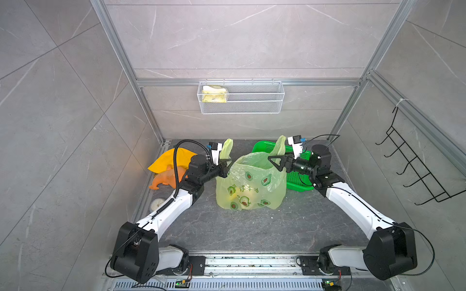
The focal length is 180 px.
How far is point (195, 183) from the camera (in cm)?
64.9
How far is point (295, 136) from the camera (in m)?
0.688
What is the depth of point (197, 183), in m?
0.649
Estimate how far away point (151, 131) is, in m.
1.151
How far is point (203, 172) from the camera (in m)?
0.647
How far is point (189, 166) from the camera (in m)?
0.613
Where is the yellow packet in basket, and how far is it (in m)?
(215, 95), 0.884 m
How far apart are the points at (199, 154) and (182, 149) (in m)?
0.528
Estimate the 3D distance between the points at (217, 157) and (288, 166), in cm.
28.2
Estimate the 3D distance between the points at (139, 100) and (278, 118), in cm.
83.3
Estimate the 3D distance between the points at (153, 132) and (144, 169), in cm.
26.6
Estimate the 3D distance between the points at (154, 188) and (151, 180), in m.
0.121
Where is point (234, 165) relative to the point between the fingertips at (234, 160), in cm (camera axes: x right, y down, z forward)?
0.1, 2.4, -0.8
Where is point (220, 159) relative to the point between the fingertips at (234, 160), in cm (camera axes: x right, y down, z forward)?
-5.7, -0.5, -5.5
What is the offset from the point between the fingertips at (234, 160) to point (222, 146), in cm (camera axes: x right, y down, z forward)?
-4.6, -5.9, -7.2
